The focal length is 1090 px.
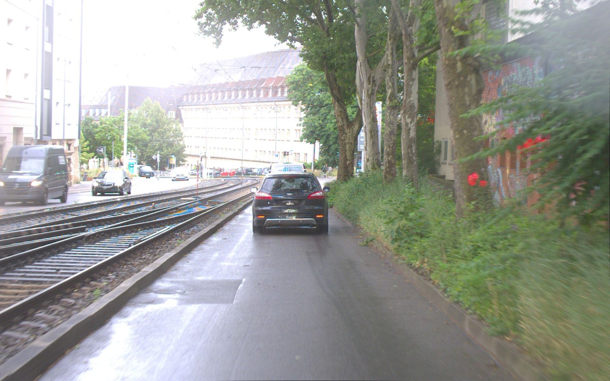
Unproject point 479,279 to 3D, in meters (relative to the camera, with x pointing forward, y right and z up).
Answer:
(10.74, 1.74, -0.91)

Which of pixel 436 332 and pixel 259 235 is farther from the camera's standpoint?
pixel 259 235

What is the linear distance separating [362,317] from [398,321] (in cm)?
49

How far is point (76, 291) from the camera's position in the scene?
13338 mm

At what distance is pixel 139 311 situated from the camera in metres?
11.0

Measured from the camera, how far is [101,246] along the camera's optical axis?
2134 centimetres

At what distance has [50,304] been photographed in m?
11.9

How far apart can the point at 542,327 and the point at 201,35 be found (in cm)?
5320

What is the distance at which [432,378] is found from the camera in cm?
773

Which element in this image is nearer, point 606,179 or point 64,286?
point 606,179

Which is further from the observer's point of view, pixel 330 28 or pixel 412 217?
pixel 330 28

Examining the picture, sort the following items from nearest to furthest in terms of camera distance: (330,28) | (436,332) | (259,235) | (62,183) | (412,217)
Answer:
(436,332), (412,217), (259,235), (62,183), (330,28)

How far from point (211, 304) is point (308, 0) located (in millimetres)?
40405

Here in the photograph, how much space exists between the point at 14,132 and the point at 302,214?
40.7 meters

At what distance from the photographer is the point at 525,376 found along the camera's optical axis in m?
7.68

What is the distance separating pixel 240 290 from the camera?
13.5 metres

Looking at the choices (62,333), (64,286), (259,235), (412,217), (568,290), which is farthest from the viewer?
(259,235)

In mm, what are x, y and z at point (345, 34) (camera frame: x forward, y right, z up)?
(47537, 1849, 6621)

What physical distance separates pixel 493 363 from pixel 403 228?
934 cm

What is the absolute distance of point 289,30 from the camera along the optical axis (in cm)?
5966

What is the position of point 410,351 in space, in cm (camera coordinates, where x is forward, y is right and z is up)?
(877, 87, -132)

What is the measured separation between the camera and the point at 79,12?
257 feet

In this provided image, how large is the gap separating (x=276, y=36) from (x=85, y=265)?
43933 millimetres
